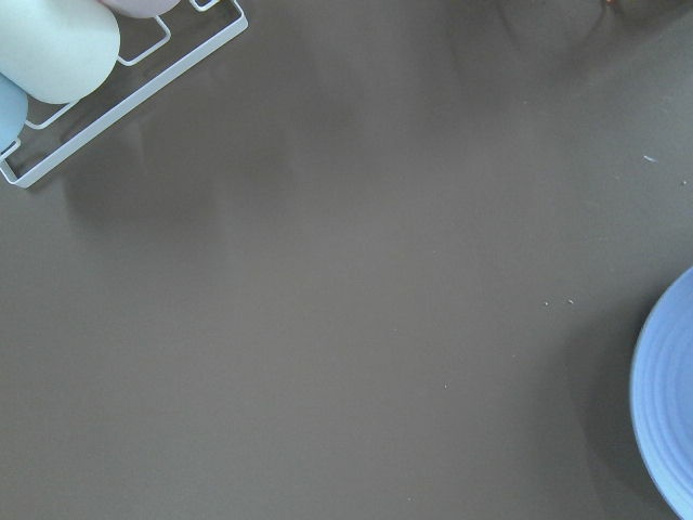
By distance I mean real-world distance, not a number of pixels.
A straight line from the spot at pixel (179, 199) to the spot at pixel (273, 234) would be 7.9 cm long.
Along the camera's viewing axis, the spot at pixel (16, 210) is 39.5 cm out.
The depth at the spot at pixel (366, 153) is 38.4 cm.
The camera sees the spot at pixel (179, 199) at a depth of 38.9 cm.
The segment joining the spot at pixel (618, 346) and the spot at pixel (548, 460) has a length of 9.6 cm.
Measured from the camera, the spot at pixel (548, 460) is 35.5 cm away.
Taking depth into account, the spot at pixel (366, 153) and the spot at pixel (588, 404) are 24.3 cm apart.
